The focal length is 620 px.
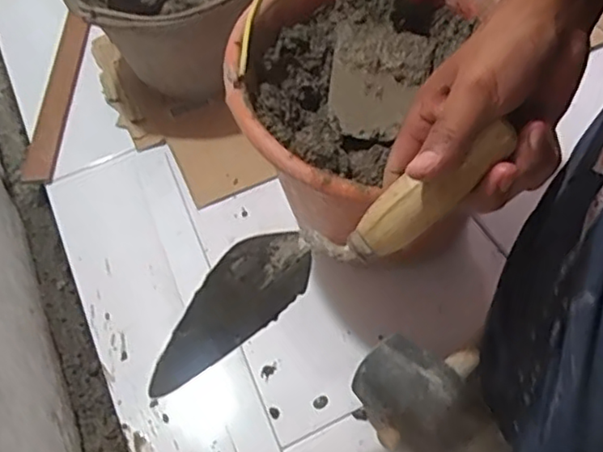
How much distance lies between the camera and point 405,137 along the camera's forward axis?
0.390 metres

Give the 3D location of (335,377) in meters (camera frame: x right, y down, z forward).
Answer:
(0.031, 0.140, 0.574)

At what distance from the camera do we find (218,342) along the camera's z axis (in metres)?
0.416

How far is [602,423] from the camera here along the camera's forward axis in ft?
1.296

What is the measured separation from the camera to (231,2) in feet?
2.191

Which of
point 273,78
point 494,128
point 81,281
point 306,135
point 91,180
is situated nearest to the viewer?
point 494,128

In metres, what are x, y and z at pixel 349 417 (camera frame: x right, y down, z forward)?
(0.042, 0.170, 0.551)

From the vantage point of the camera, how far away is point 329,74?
59.3 cm

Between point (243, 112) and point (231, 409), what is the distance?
26.5cm

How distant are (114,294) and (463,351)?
35.2 centimetres

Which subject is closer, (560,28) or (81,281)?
(560,28)

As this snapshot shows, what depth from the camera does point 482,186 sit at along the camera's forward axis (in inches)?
14.38

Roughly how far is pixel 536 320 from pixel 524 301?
21 mm

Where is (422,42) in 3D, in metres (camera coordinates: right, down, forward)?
(0.113, -0.173, 0.584)

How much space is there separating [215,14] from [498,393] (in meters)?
0.468

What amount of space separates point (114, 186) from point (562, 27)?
0.526 m

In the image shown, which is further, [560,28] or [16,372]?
[16,372]

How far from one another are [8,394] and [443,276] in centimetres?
39.1

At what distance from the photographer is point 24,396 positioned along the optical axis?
49.3cm

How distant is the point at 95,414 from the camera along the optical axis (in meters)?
0.606

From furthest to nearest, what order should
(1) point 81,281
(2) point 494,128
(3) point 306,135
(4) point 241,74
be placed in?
1. (1) point 81,281
2. (4) point 241,74
3. (3) point 306,135
4. (2) point 494,128

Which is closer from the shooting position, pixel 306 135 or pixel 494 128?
pixel 494 128

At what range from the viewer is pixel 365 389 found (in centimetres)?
50.1
